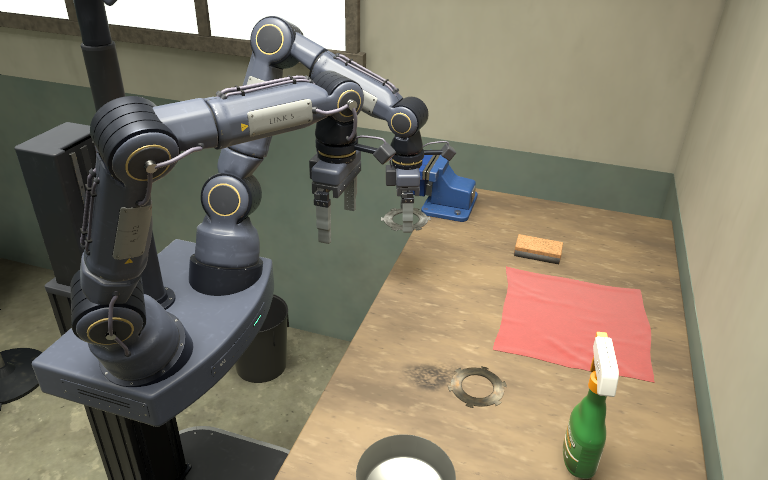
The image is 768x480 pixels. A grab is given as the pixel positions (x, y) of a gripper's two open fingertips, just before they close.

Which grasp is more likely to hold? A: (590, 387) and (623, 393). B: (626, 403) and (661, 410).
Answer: A

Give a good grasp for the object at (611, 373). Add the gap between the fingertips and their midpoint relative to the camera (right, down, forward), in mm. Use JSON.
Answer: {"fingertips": [[584, 365], [620, 369]], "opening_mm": 52, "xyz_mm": [322, 188, 916]}

